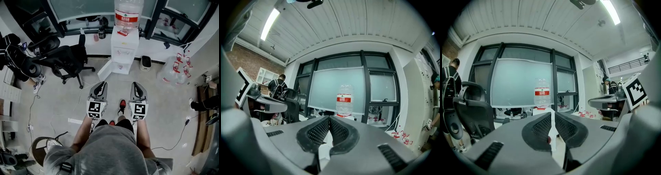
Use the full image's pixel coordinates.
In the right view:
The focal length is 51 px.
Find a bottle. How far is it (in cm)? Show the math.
Pixel: (542, 97)
Edges: (542, 79), (542, 108)
Size in pixels = 108 − 79 = 29 px
True size ≈ 39.4 cm
Depth = focal length × true size ÷ size in pixels = 51 × 39.4 ÷ 29 = 69.3 cm
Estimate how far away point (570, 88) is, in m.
1.689
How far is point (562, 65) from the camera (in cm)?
173.6
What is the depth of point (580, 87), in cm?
164.6
